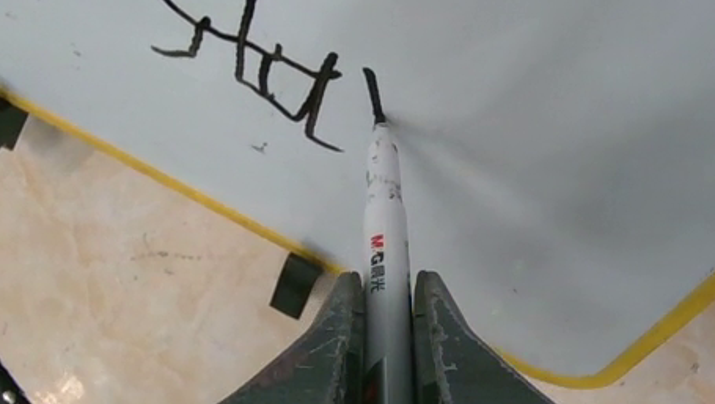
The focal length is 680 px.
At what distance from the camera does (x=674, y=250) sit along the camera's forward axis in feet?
0.542

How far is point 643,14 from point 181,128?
0.521 feet

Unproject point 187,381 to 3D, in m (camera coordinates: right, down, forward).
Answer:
(-0.073, 0.078, 0.304)

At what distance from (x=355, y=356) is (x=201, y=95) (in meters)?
0.139

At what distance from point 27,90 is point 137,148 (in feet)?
0.162

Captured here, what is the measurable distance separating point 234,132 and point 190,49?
31 millimetres

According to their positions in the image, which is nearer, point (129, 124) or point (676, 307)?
point (676, 307)

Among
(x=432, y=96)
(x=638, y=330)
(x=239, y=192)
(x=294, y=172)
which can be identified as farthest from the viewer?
(x=239, y=192)

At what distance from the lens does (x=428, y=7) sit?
0.495ft

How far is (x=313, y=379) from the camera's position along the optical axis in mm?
89

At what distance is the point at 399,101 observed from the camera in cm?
17.6

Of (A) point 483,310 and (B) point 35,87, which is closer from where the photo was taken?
(A) point 483,310

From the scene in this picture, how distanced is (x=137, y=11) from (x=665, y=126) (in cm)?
15.0

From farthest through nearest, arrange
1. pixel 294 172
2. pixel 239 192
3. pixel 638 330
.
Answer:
pixel 239 192 > pixel 294 172 > pixel 638 330

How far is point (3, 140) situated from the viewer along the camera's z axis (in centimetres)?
29.0

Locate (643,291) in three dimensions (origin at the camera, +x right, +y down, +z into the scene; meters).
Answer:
(0.079, 0.025, 0.182)

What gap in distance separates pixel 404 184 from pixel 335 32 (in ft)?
0.169

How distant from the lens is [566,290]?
197mm

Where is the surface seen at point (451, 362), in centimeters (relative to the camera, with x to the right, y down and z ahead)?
(1.3, 2.2, 9.3)

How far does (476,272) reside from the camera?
213 mm

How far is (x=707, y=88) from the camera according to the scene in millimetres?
131

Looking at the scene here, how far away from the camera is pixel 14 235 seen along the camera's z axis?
31.8 cm

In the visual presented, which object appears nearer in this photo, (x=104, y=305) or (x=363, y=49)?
(x=363, y=49)
